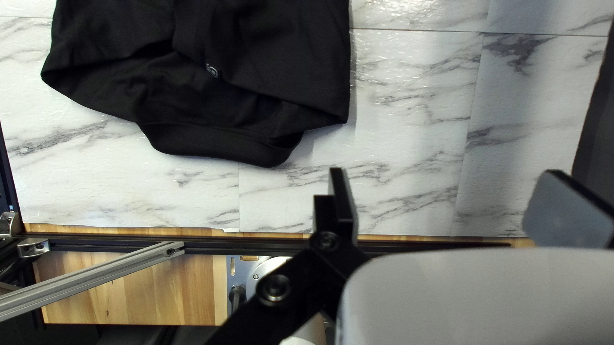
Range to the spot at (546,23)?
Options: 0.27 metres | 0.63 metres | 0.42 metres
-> 0.42 metres
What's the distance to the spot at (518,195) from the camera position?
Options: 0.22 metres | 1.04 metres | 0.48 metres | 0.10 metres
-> 0.48 metres
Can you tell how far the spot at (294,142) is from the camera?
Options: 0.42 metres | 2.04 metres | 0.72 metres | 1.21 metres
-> 0.42 metres
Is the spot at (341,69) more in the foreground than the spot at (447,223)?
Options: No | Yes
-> Yes
